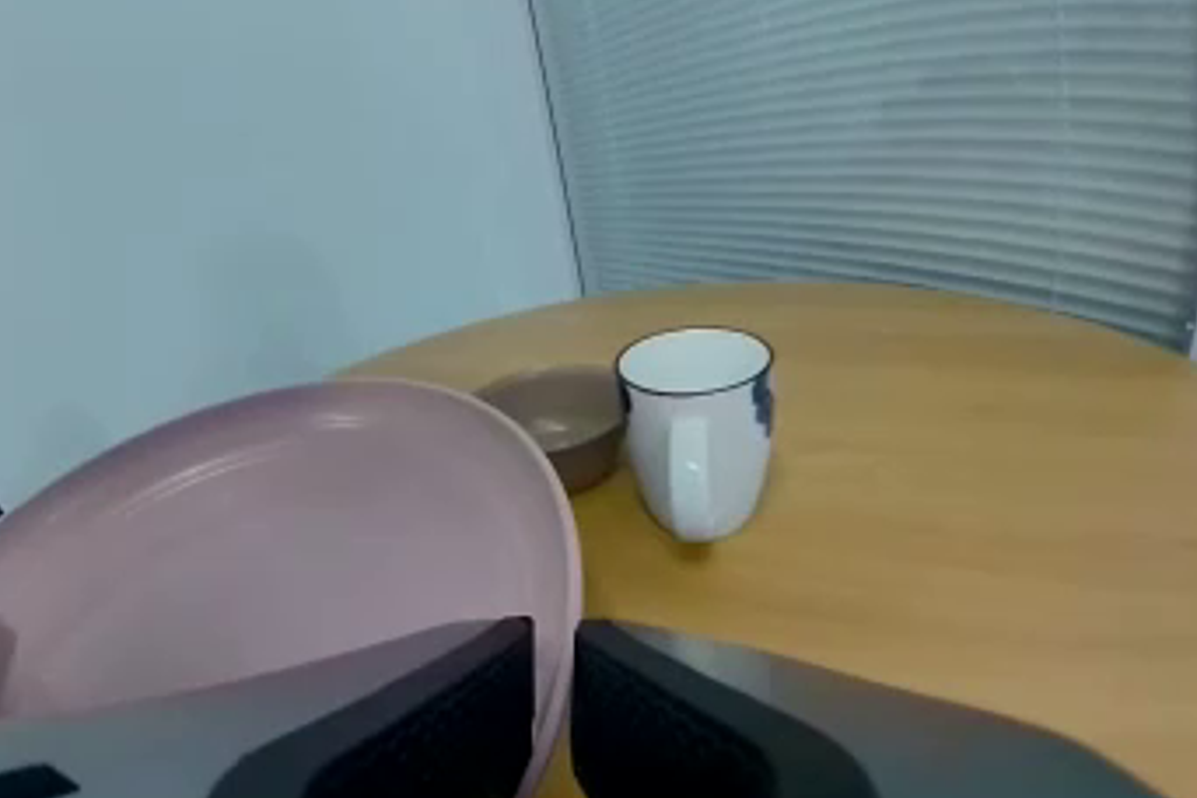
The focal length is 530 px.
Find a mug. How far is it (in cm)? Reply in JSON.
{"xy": [680, 460], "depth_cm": 21.3}
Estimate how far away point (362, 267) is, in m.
1.032
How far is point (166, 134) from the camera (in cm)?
84.6
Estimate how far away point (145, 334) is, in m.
0.925
